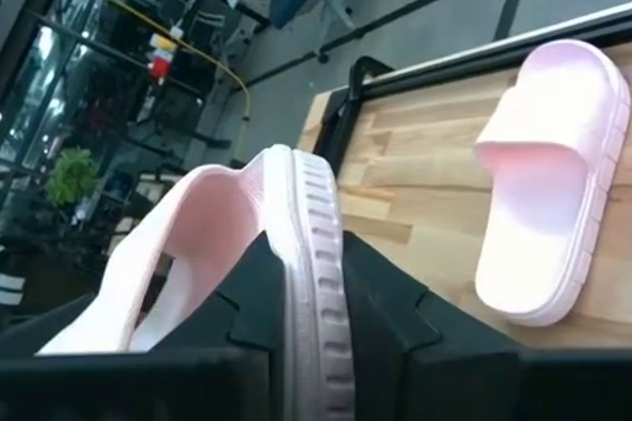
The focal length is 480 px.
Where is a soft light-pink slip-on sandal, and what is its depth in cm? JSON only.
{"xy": [551, 140], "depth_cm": 35.8}
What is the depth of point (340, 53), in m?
3.140
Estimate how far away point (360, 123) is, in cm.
74.9
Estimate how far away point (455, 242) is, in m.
0.483
